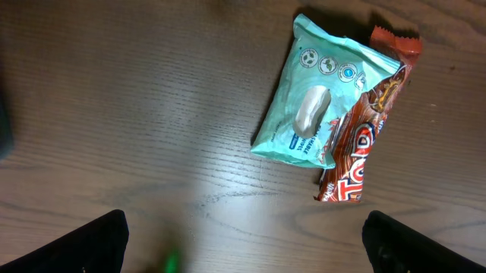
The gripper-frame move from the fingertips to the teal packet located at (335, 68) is 66 mm to the right, 38 mm up and 112 mm forward.
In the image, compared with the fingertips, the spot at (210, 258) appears lower.
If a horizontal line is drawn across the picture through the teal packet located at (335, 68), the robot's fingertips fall below it.
